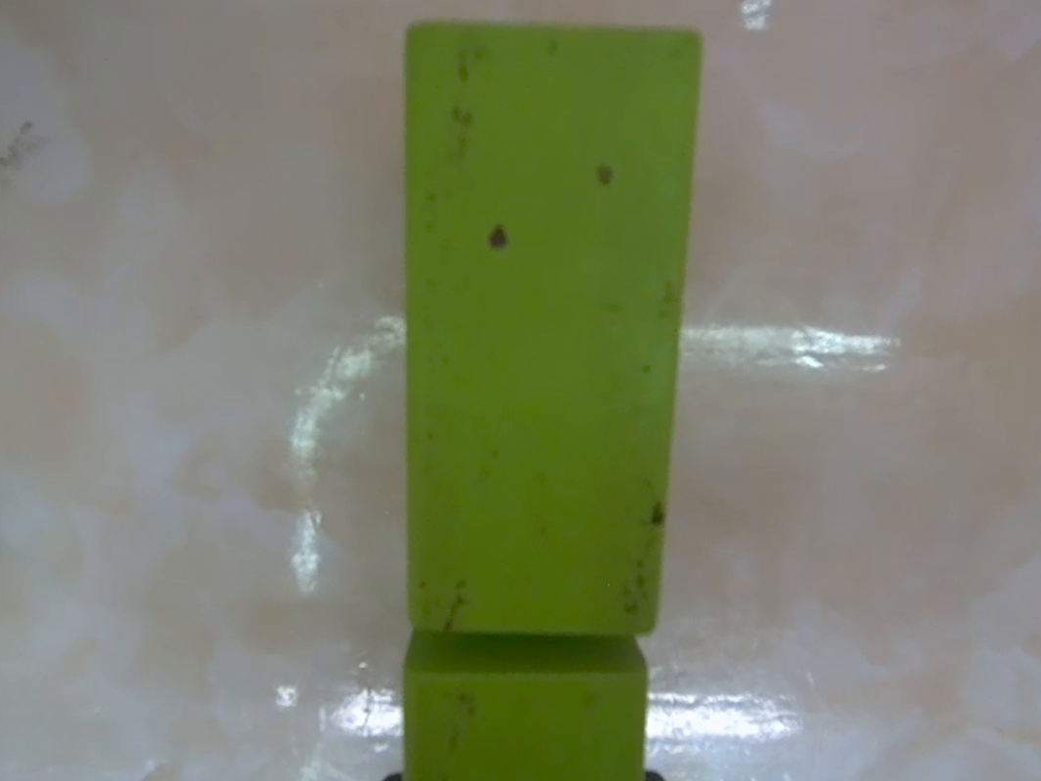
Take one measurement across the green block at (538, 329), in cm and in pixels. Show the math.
Real span ~ 2.8 cm
Opposite edges: (408, 326), (678, 334)
Span in pixels = sqrt((678 - 408)**2 + (334 - 326)**2) = 270 px
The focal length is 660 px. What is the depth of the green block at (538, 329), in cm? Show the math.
Depth = focal length * real span / span in pixels = 660 * 2.8 / 270 = 6.8 cm
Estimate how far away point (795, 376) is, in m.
0.099
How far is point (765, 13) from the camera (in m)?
0.089
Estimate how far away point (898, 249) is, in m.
0.095
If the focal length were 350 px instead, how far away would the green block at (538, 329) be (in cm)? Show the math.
Depth = focal length * real span / span in pixels = 350 * 2.8 / 270 = 3.6 cm
